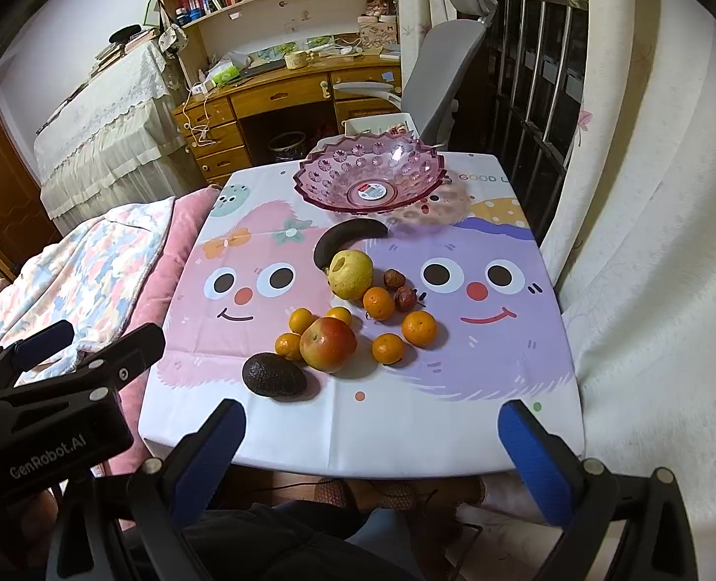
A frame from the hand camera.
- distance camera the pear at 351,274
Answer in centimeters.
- 39.0 cm.
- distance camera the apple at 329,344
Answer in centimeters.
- 34.2 cm.
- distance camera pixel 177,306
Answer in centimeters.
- 48.2 cm.
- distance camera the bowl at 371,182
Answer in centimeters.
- 59.2 cm.
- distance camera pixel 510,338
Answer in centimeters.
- 37.1 cm.
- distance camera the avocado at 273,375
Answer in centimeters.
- 34.3 cm.
